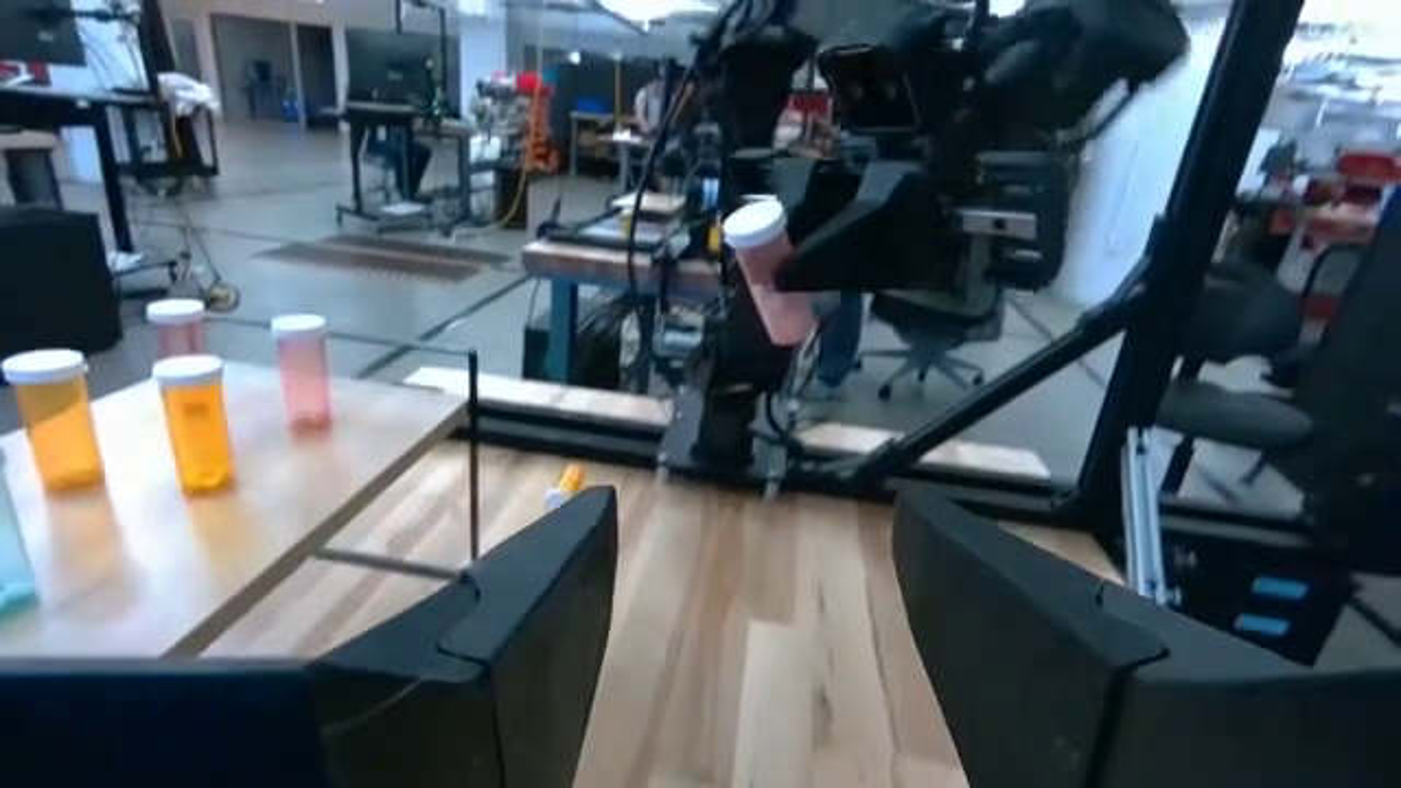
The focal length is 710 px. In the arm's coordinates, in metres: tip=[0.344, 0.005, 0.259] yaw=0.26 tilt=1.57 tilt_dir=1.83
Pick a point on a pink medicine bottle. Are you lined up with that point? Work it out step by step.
Pink medicine bottle: pixel (784, 320)
Spot straight below the gripper: below the picture
Error right in the picture ≈ 0.030 m
Error up in the picture ≈ 0.235 m
Picture right, in the arm's axes = (cos(yaw), sin(yaw)) = (cos(0.26), sin(0.26)) = (0.966, 0.257)
Picture up, in the arm's axes = (-sin(yaw), cos(yaw)) = (-0.257, 0.966)
Move = error right × picture right + error up × picture up = 0.030 × (0.966, 0.257) + 0.235 × (-0.257, 0.966) = (-0.031, 0.235) m
Goal = tip + move = (0.344, 0.005) + (-0.031, 0.235) = (0.313, 0.240) m
Distance to move = √((-0.031)² + 0.235²) = 0.237 m
Lined up (within 0.02 m)? 0.237 ≥ 0.02, so no
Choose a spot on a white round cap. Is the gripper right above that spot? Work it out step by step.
White round cap: pixel (36, 368)
Spot straight below the gripper: below the picture
Error right in the picture ≈ -0.297 m
Error up in the picture ≈ 0.197 m
Picture right, in the arm's axes = (cos(yaw), sin(yaw)) = (cos(0.26), sin(0.26)) = (0.966, 0.257)
Picture up, in the arm's axes = (-sin(yaw), cos(yaw)) = (-0.257, 0.966)
Move = error right × picture right + error up × picture up = -0.297 × (0.966, 0.257) + 0.197 × (-0.257, 0.966) = (-0.338, 0.114) m
Goal = tip + move = (0.344, 0.005) + (-0.338, 0.114) = (0.006, 0.119) m
Distance to move = √((-0.338)² + 0.114²) = 0.357 m
Lined up (within 0.02 m)? 0.357 ≥ 0.02, so no
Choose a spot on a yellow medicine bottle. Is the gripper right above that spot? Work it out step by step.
Yellow medicine bottle: pixel (187, 375)
Spot straight below the gripper: below the picture
Error right in the picture ≈ -0.239 m
Error up in the picture ≈ 0.205 m
Picture right, in the arm's axes = (cos(yaw), sin(yaw)) = (cos(0.26), sin(0.26)) = (0.966, 0.257)
Picture up, in the arm's axes = (-sin(yaw), cos(yaw)) = (-0.257, 0.966)
Move = error right × picture right + error up × picture up = -0.239 × (0.966, 0.257) + 0.205 × (-0.257, 0.966) = (-0.284, 0.137) m
Goal = tip + move = (0.344, 0.005) + (-0.284, 0.137) = (0.060, 0.142) m
Distance to move = √((-0.284)² + 0.137²) = 0.315 m
Lined up (within 0.02 m)? 0.315 ≥ 0.02, so no
